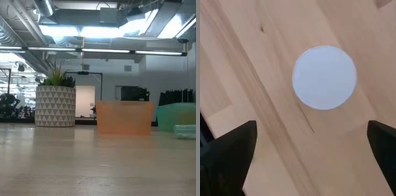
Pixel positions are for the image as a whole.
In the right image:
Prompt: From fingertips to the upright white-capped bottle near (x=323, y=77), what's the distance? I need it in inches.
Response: 1.4 inches

